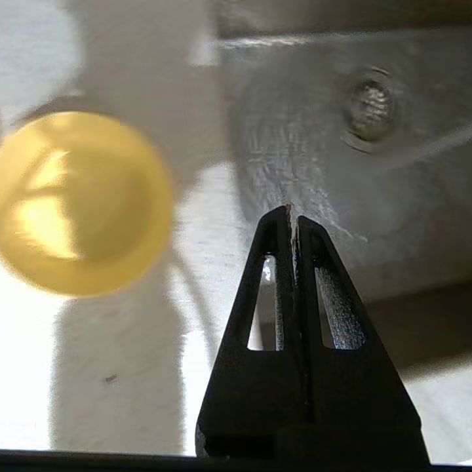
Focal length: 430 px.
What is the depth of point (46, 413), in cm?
32.4
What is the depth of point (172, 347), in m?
0.343
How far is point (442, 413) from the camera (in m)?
0.403
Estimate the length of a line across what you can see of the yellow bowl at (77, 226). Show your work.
Actual span ~ 12.1 cm
Edge pixels: (77, 112), (77, 295)
Apparent span = 295 - 112 = 183 px
